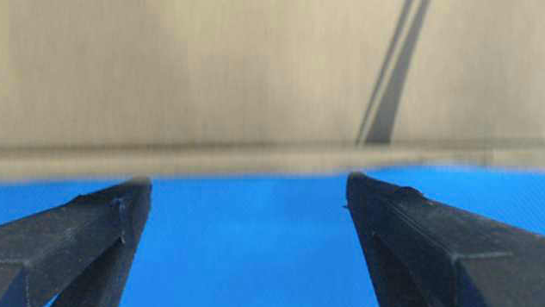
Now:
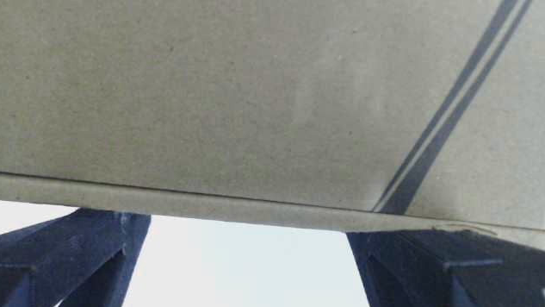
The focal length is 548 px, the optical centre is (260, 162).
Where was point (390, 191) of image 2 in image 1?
moved
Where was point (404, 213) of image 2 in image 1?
moved
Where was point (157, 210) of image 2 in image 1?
moved
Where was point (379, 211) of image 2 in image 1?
moved
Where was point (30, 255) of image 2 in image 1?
on the gripper
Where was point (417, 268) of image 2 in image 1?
on the gripper
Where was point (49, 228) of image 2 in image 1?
on the gripper
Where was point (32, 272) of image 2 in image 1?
on the gripper
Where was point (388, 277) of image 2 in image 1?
on the gripper
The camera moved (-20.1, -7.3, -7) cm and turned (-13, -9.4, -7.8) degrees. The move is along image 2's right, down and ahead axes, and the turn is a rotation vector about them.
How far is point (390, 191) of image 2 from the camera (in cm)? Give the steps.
Match in image 1: it moved, so can't triangulate
Estimated depth ~ 10.9 cm
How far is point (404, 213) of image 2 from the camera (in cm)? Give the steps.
Match in image 1: it moved, so can't triangulate
Estimated depth ~ 11.1 cm
